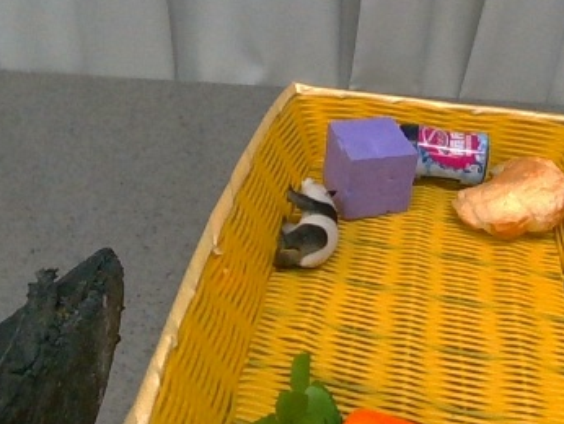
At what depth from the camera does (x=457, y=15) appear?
66.8 centimetres

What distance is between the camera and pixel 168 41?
0.712 m

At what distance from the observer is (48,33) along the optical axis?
2.366ft

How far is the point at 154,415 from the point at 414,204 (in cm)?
30.6

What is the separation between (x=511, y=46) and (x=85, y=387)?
66.8 cm

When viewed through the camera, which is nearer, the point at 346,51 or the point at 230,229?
the point at 230,229

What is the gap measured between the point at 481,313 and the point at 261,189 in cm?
18.6

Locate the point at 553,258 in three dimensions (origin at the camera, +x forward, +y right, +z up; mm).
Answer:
(502, 213, -37)

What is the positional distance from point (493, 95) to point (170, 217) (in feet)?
1.294

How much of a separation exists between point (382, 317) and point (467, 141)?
0.184 m

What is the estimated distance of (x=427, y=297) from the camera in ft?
1.547

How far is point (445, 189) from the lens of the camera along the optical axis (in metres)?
0.571

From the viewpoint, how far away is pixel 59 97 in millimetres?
707

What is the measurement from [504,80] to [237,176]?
377 mm

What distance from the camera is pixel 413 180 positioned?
0.523 metres

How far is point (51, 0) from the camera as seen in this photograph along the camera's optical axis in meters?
0.695

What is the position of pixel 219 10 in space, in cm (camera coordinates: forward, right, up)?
(69.7, -6.8, 21.9)

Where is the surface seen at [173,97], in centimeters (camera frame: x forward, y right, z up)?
(71.0, -11.7, 12.6)

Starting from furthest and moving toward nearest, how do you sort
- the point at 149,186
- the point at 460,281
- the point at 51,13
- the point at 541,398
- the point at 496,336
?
1. the point at 51,13
2. the point at 149,186
3. the point at 460,281
4. the point at 496,336
5. the point at 541,398

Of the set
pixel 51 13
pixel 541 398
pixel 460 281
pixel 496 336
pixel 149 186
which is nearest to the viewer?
pixel 541 398

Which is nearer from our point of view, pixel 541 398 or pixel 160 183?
pixel 541 398

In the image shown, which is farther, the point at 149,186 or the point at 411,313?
the point at 149,186

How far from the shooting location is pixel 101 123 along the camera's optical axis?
2.184 ft
